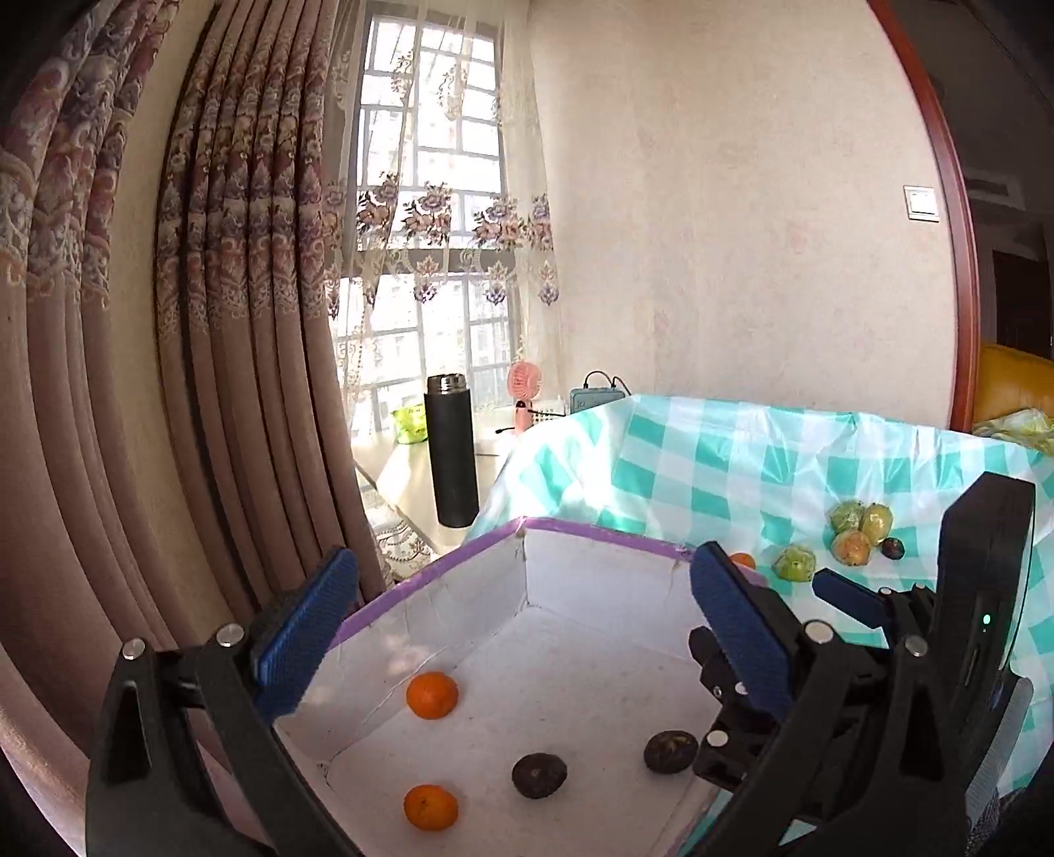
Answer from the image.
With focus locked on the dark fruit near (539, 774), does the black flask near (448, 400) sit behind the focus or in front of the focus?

behind the focus

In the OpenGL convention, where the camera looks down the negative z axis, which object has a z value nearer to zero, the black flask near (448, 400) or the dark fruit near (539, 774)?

the dark fruit

